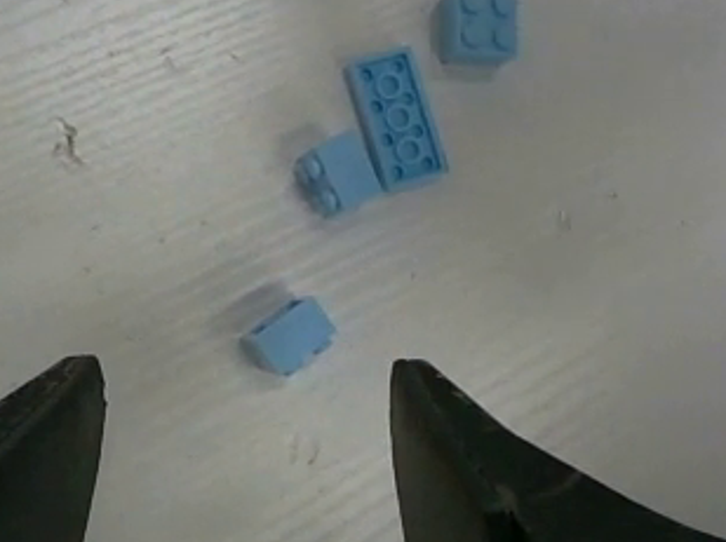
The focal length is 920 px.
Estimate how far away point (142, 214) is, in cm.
20.5
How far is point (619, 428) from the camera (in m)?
0.227
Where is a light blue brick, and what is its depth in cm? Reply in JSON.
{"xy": [386, 85], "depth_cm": 21.7}
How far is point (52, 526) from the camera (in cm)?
11.9
